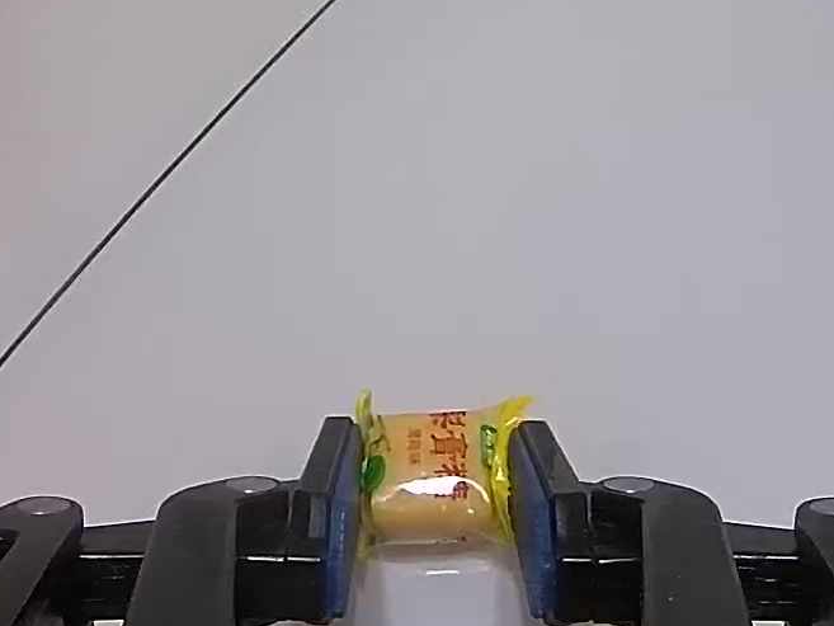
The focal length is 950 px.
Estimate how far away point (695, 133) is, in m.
0.25
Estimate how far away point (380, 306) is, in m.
0.21
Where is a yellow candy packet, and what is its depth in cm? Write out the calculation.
Pixel: (433, 470)
Edges: (437, 542), (442, 412)
Size in the image = sqrt((442 - 437)^2 + (542 - 412)^2) = 130 px
Physical size: about 2.2 cm
Distance from the camera = focal length * physical size / size in the image = 950 * 2.2 / 130 = 16.1 cm
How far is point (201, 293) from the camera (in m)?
0.22
